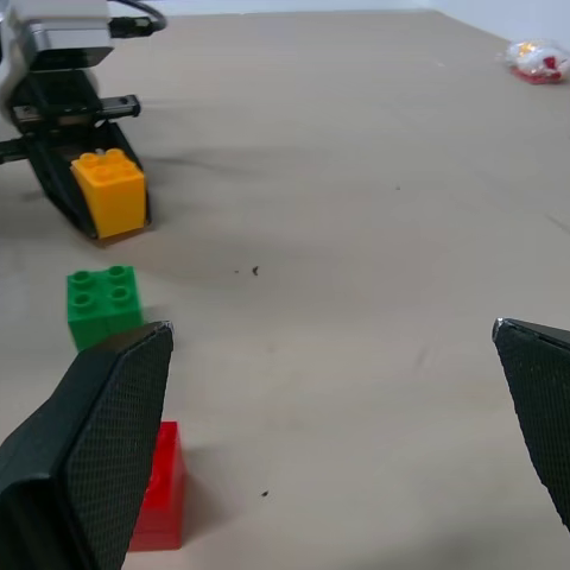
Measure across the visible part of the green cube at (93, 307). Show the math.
Real size ≈ 3.0 cm
Edge pixels: (68, 312), (138, 299)
Apparent size = √((138 − 68)² + (312 − 299)²) = 71 px
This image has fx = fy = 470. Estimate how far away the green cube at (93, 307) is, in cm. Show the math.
Distance from the camera = focal length × real size / apparent size = 470 × 3.0 / 71 = 19.9 cm
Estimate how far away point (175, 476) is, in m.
0.16
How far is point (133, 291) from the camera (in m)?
0.22
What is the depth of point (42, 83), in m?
0.28
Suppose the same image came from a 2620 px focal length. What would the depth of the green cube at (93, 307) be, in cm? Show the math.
Distance from the camera = focal length × real size / apparent size = 2620 × 3.0 / 71 = 110.7 cm
